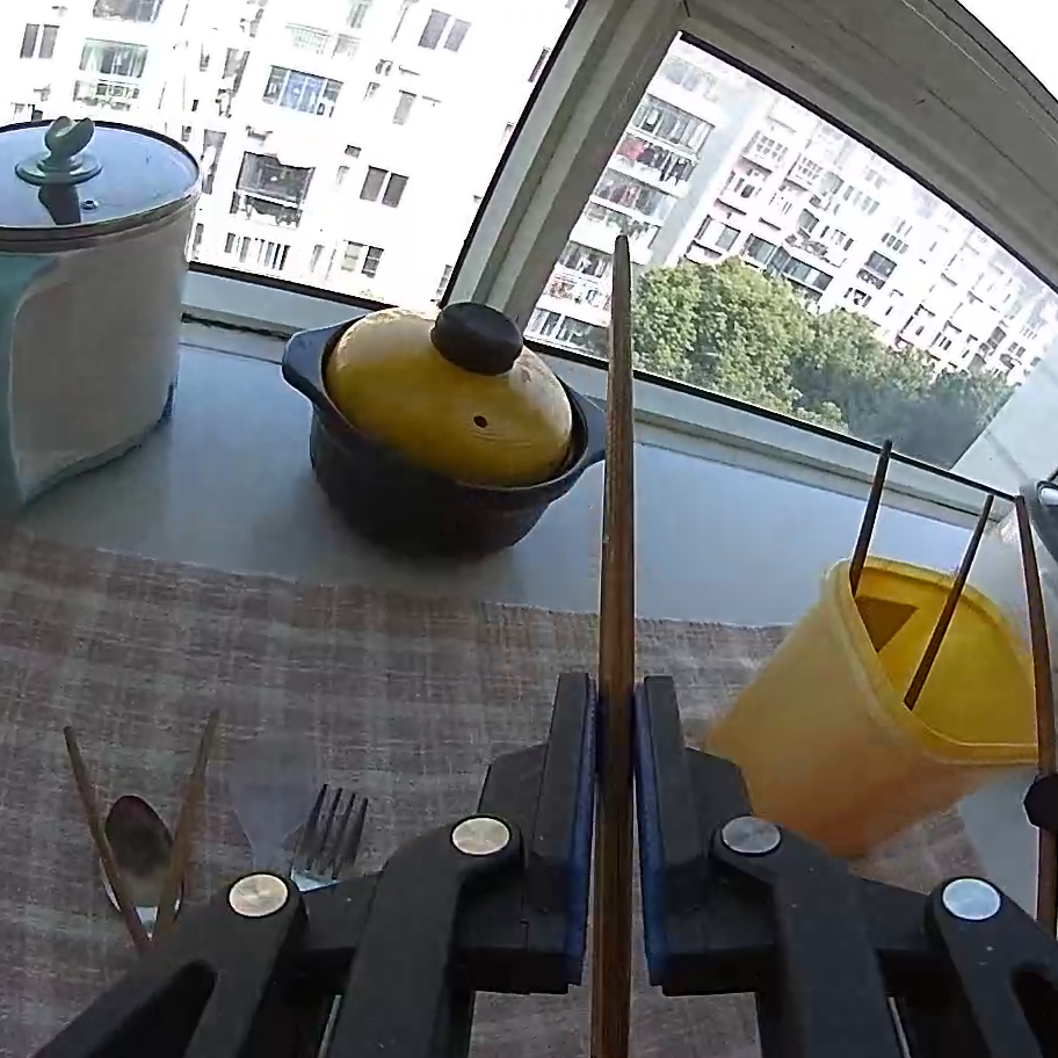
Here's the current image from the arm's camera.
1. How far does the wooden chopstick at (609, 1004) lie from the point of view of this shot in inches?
4.1
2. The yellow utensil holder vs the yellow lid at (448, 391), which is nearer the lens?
yellow utensil holder
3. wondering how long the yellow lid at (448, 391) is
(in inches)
5.6
